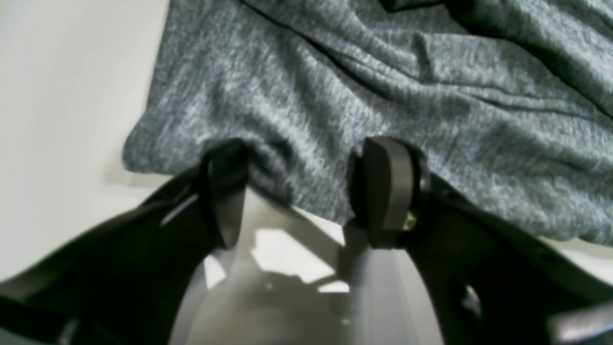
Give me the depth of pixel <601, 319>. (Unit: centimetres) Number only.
4.1
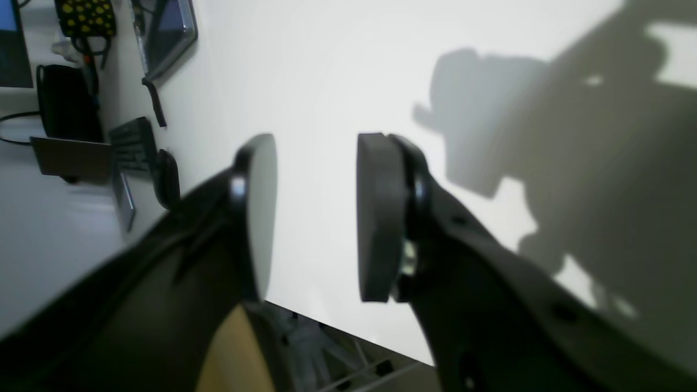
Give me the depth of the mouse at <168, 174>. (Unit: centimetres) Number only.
66.8
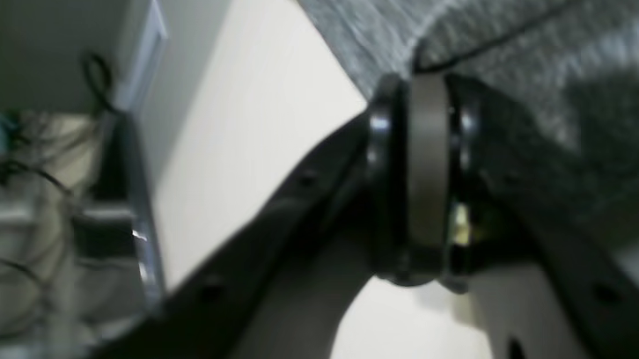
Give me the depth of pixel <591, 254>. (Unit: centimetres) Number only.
6.4
